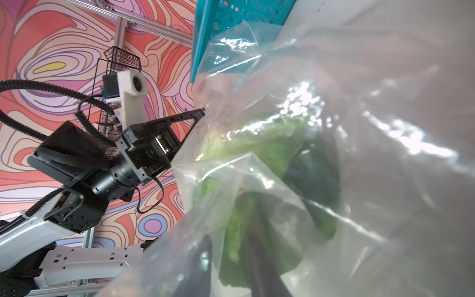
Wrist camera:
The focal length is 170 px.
Given the gripper's current pointing direction, how far ahead of the fingertips is the blue basket seen at column 218, row 14?
(A) 16.5 cm (B) 7.9 cm (C) 34.8 cm (D) 3.7 cm
A
Is the blue basket seen at column 218, row 14 further left than the gripper is?
(A) Yes (B) No
A
Please report the up or down distance, in the wrist camera image, between the gripper's pointing line and the blue basket seen at column 218, row 14.
(A) 12.9 cm up (B) 12.9 cm down
A
